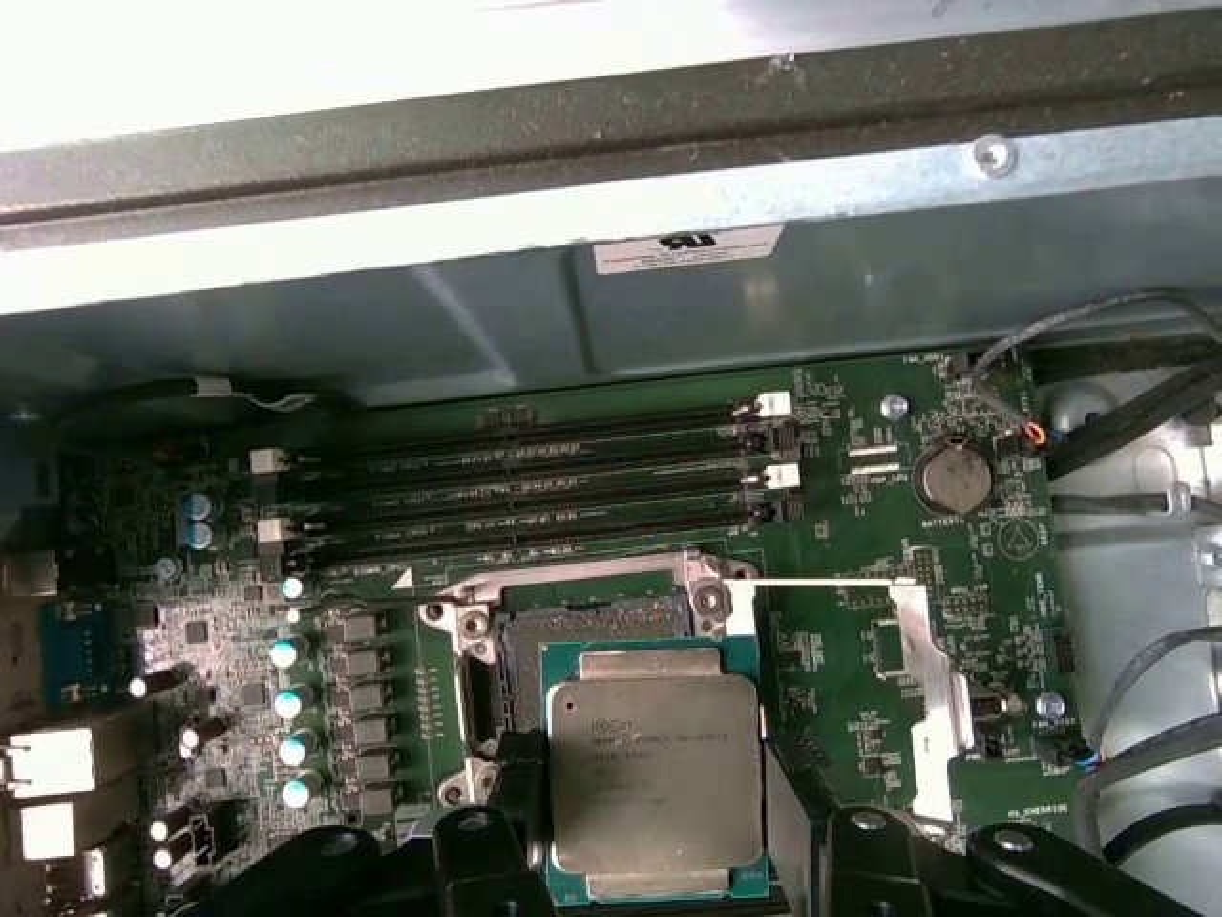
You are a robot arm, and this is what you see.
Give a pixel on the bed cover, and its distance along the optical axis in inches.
not in this picture
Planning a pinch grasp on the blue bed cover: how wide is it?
no blue bed cover in this image
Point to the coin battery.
951,478
